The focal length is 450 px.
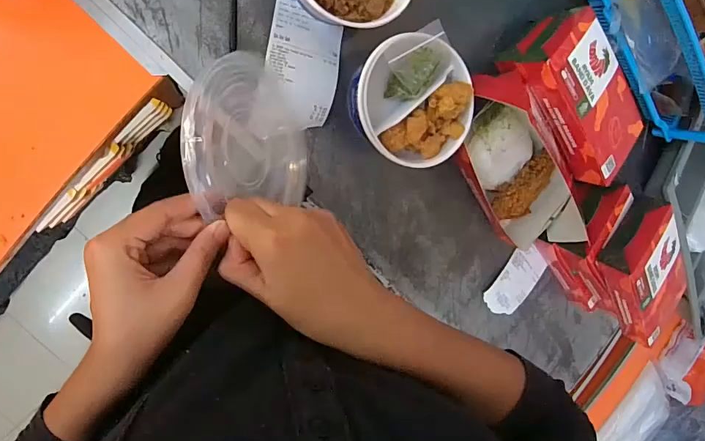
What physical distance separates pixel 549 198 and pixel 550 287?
153 millimetres

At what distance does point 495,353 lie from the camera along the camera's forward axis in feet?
1.014

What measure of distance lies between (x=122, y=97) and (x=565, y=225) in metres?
0.550

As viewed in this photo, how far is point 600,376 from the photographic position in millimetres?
764

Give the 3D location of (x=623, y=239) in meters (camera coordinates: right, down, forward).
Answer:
(0.341, 0.034, 0.484)

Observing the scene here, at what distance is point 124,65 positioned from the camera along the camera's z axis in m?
0.389

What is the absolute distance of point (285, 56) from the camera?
0.427m

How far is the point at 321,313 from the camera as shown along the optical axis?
25.5 centimetres

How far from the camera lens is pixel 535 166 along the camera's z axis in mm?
512

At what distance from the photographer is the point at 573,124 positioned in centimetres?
46.0

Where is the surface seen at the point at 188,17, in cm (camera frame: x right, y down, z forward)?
(-15.9, -20.6, 40.1)

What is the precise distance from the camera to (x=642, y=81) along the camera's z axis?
0.588 m

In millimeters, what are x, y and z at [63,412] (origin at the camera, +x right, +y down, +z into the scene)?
(-175, 134, 229)

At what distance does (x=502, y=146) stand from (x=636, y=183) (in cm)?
37.9

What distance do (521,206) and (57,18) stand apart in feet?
1.882

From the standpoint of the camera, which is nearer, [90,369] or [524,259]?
[90,369]

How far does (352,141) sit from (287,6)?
0.530 feet

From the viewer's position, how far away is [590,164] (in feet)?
1.576

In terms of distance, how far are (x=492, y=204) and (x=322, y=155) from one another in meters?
0.222
